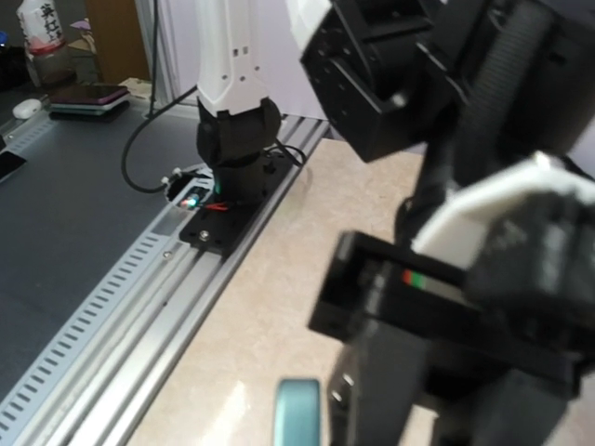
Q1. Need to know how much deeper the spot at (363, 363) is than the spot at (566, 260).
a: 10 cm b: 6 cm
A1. b

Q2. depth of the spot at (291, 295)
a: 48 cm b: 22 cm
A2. a

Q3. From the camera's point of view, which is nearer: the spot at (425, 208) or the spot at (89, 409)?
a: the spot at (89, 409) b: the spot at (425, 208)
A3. b

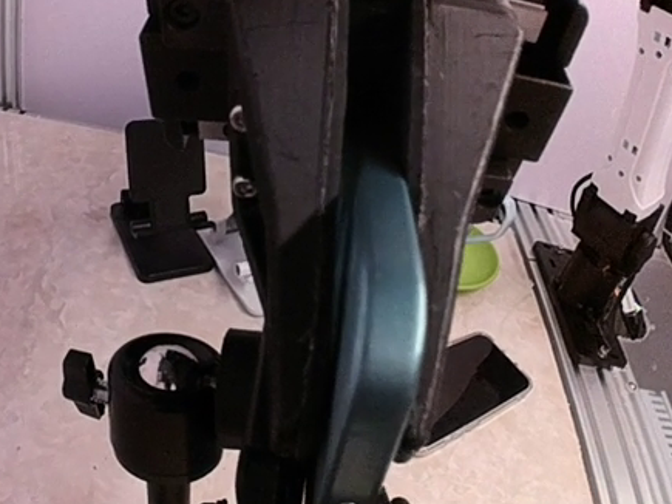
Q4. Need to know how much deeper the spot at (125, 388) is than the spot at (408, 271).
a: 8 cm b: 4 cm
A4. b

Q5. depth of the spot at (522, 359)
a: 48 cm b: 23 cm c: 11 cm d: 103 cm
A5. a

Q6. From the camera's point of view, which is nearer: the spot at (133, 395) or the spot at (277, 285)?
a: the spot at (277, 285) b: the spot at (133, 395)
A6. a

